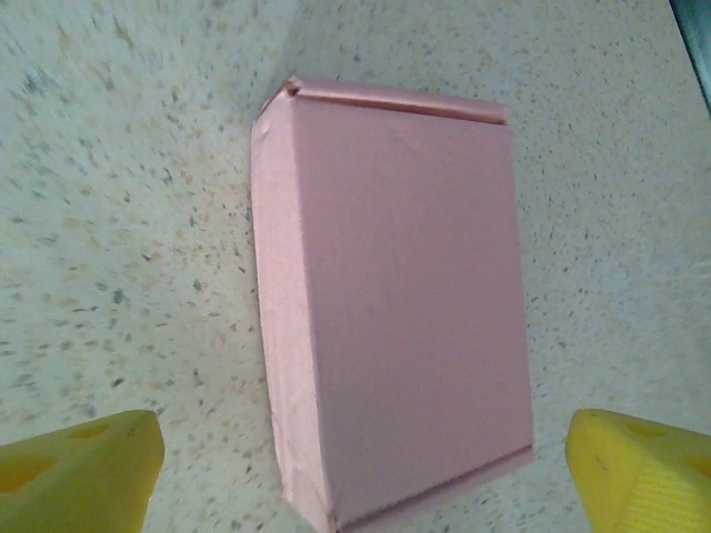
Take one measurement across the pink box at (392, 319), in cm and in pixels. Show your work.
Actual span ≈ 15.0 cm
Endpoints: (375, 88), (407, 511)
Apparent span = √((407 - 375)² + (511 - 88)²) = 424 px
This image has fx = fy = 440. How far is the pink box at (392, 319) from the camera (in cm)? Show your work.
Depth = focal length · actual span / apparent span = 440 · 15.0 / 424 = 15.6 cm
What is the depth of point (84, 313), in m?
0.14
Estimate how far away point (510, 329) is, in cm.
18.4
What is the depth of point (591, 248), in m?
0.29
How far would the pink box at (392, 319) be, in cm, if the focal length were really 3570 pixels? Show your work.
Depth = focal length · actual span / apparent span = 3570 · 15.0 / 424 = 126.3 cm
